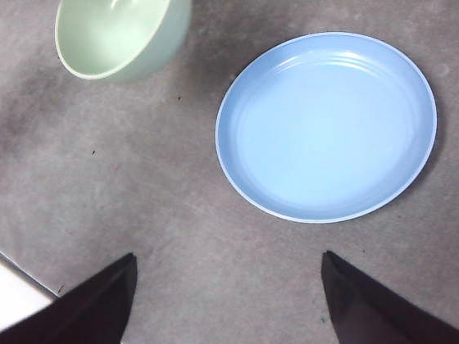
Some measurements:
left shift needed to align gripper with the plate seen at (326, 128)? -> nope
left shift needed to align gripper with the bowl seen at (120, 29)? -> yep
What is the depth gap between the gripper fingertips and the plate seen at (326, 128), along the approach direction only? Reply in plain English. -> Approximately 25.2 centimetres.
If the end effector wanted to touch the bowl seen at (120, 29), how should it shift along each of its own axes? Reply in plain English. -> It's 10.6 centimetres to the left, 7.4 centimetres up and 28.3 centimetres forward in the gripper's frame.
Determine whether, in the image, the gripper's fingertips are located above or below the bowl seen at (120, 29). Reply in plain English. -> In the image, the gripper's fingertips are below the bowl seen at (120, 29).
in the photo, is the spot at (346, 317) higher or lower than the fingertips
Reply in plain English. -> The spot at (346, 317) is lower in the photo.
